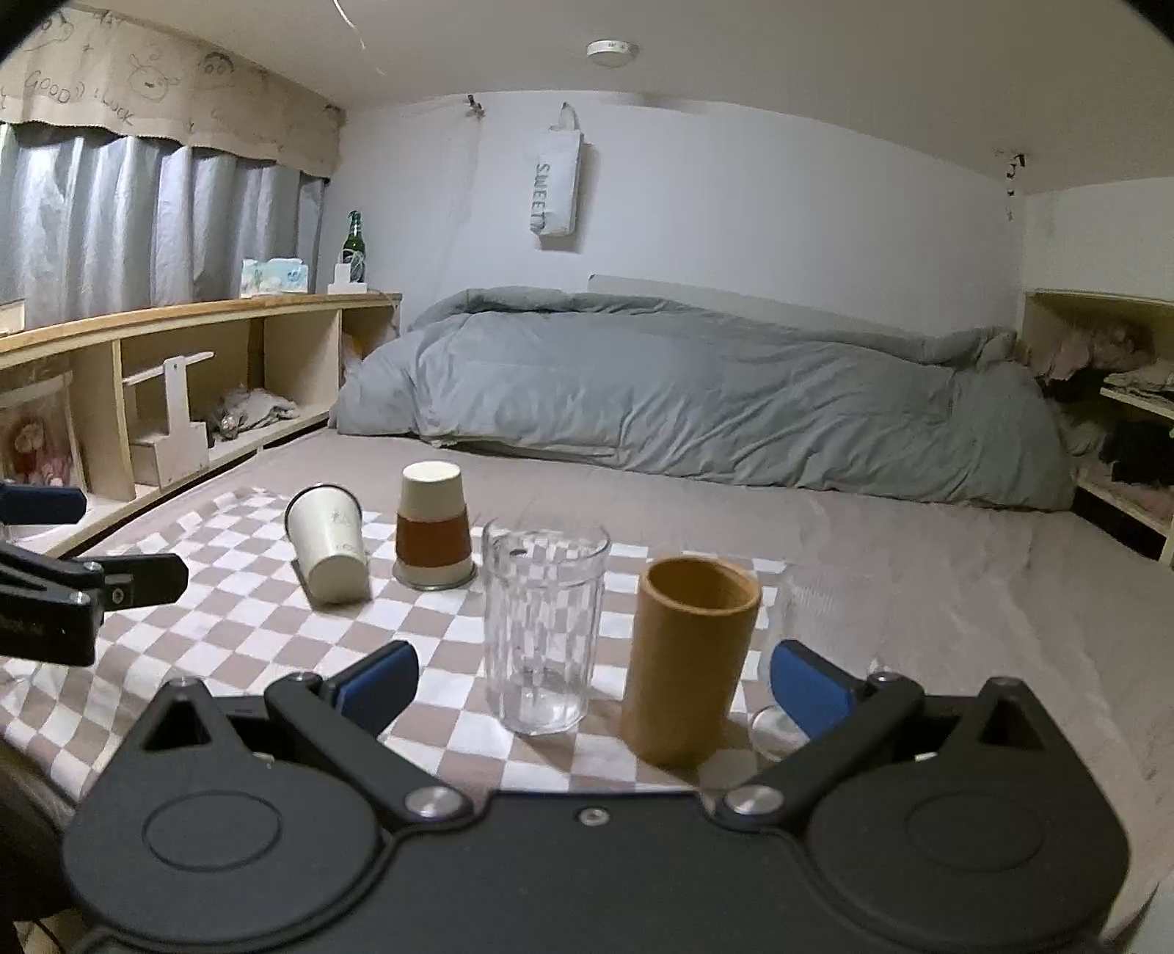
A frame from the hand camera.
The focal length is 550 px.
> If they were exactly equal in size, which would fill less of the frame: the tan cup seen at (711,624) or the white cup seen at (323,514)?
the white cup
> Pulling the white cup seen at (323,514) to centre it in the picture: is the trailing edge its right or left side?
left
> Judging sizes from this photo as if everything were the same distance away, would you overestimate or underestimate the size of the white cup seen at (323,514) relative to the tan cup seen at (711,624)?
underestimate
